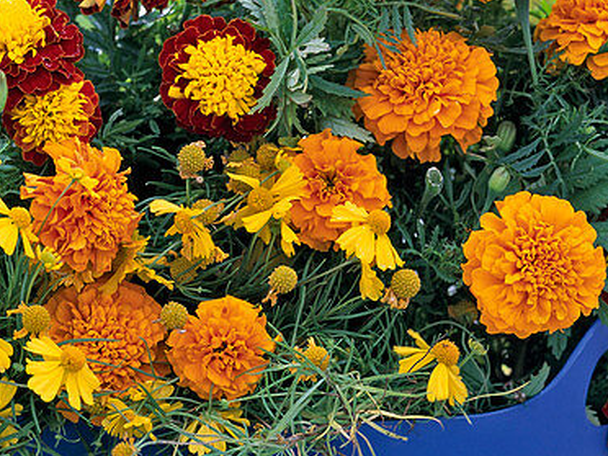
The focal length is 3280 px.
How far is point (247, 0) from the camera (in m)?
1.101
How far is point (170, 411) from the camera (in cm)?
105.3
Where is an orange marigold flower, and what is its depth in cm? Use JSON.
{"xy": [425, 93], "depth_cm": 107.3}
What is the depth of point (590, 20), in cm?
109.2
